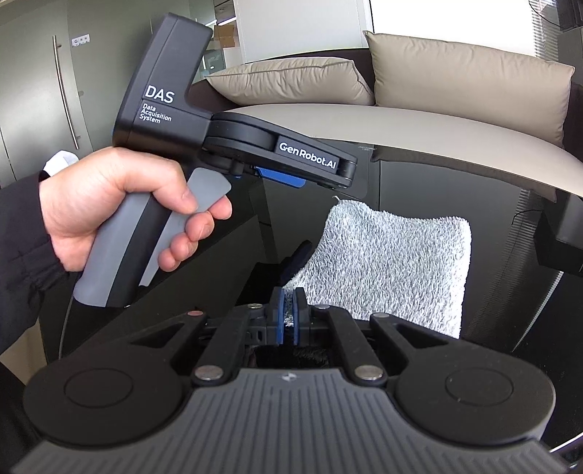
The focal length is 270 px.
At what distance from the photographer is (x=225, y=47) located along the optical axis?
9.991 ft

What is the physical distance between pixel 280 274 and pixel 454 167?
354mm

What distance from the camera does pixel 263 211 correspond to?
349mm

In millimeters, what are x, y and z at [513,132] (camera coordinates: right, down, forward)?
(835, -372, 703)

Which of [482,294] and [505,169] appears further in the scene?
[505,169]

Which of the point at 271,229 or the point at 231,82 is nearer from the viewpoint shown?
the point at 271,229

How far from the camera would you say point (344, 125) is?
795 mm

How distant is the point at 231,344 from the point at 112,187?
0.391 ft

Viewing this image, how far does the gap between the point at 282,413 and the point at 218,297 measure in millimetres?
200

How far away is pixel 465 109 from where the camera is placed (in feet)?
2.824

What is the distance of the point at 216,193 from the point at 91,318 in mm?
209

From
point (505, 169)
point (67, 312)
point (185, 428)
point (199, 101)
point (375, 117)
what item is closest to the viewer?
point (185, 428)

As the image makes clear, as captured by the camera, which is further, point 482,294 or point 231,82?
point 231,82

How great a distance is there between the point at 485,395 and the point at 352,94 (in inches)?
51.30

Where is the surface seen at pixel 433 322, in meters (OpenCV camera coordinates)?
(0.094, 0.059, 0.154)

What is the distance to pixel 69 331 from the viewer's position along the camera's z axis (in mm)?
209

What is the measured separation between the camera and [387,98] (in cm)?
109.0

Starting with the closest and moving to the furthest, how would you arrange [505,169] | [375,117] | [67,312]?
[67,312], [505,169], [375,117]

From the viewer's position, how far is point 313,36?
1368mm

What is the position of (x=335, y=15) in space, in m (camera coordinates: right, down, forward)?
(0.271, -1.279, 1.210)

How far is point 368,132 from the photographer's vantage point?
71.4cm

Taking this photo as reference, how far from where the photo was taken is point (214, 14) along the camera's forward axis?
2739 millimetres

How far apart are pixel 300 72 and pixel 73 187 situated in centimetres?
127.9
